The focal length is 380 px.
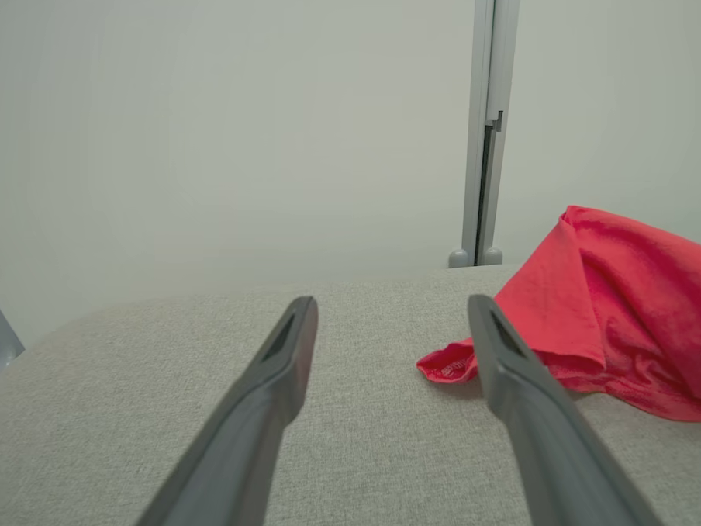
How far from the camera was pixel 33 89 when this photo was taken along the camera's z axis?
0.650 m

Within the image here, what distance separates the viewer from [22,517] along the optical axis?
22.6 centimetres

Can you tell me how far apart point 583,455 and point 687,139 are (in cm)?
89.7

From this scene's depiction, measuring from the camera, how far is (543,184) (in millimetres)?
707

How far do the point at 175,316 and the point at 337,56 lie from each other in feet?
1.529

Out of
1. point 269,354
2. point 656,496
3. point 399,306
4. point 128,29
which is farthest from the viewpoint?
point 128,29

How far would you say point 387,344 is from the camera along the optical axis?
1.043 feet

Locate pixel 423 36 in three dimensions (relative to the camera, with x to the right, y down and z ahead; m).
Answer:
(0.116, -0.361, 0.610)

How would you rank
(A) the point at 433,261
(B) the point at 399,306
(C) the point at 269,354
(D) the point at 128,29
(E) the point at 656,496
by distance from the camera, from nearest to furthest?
(C) the point at 269,354, (E) the point at 656,496, (B) the point at 399,306, (D) the point at 128,29, (A) the point at 433,261

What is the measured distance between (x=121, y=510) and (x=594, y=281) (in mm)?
327

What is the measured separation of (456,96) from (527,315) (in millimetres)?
514

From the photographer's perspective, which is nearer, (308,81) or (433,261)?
(308,81)

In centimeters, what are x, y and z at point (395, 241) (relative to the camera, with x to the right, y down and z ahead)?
(9.1, -4.1, 77.0)

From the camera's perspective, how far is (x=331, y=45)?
619 millimetres

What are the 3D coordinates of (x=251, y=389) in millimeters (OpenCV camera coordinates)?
(-19, 25, 75)

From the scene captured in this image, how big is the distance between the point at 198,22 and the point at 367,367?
0.592 m

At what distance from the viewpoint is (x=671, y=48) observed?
0.588m

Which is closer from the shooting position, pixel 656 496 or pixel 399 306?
pixel 656 496

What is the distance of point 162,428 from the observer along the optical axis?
0.270 m

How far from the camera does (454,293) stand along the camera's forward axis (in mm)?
388

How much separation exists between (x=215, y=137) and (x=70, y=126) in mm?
228

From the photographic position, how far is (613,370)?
0.228 metres

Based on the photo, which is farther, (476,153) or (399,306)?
(476,153)
